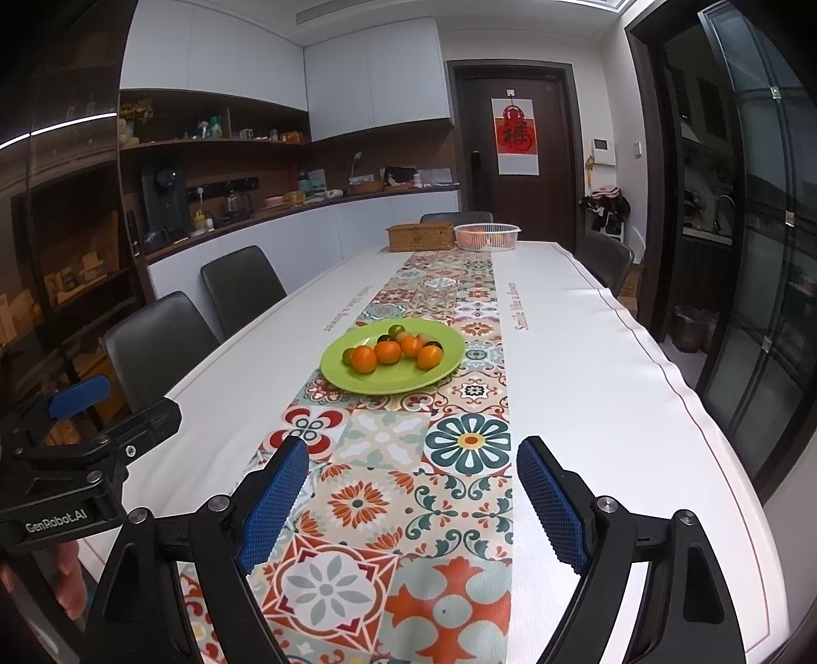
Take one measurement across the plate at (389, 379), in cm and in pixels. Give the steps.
Physical size ≈ 22.0 cm
Edges: (320, 364), (465, 349)
Apparent size = √((465 − 320)² + (364 − 349)²) = 146 px
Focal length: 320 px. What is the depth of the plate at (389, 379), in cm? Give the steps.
Depth = focal length × physical size ÷ apparent size = 320 × 22.0 ÷ 146 = 48.2 cm
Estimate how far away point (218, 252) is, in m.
1.11
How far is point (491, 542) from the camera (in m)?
0.22
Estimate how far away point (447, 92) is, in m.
1.55
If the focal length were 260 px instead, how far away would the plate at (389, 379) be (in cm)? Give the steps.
Depth = focal length × physical size ÷ apparent size = 260 × 22.0 ÷ 146 = 39.2 cm
